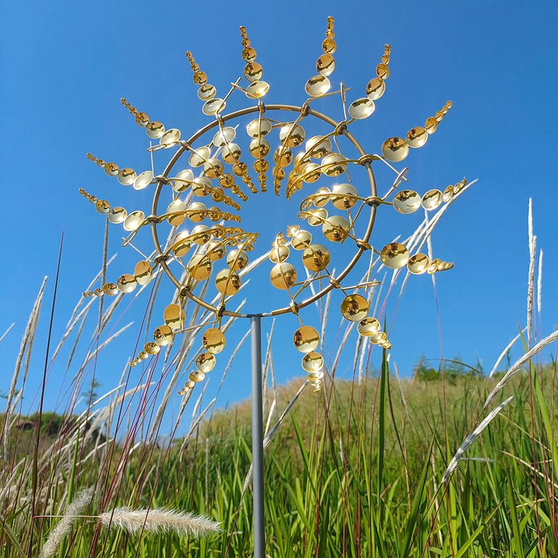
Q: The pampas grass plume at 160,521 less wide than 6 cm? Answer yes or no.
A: yes
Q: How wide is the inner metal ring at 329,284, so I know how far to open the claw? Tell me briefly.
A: I'd estimate 24.3 cm.
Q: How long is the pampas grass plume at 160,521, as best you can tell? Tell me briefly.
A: Roughly 12.6 cm at its longest.
